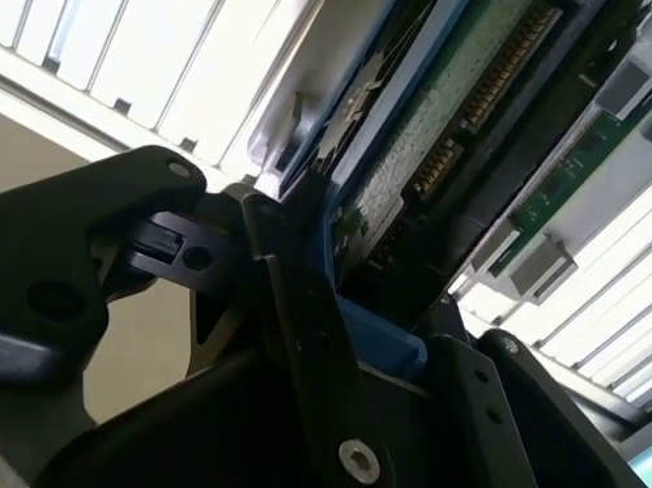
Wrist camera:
(1) Answer this for the image: the surface at x=72, y=324 closer to the camera than the surface at x=24, y=111? Yes or no?
Solution: Yes.
(2) Which is the closer of the two, the surface at x=455, y=415 or the surface at x=323, y=34?
Solution: The surface at x=455, y=415.
(3) Estimate how far from the lens the surface at x=81, y=431 is. Answer in meters.
Solution: 0.06 m.
(4) farther from camera: the surface at x=0, y=262 or the surface at x=625, y=396?
Solution: The surface at x=625, y=396.
(5) Calculate the distance from the surface at x=455, y=415 to the surface at x=24, y=111. Answer in meters.
Solution: 0.29 m.
(6) distance from the surface at x=72, y=324 to the surface at x=625, y=396? Answer in meters.
Solution: 0.44 m.
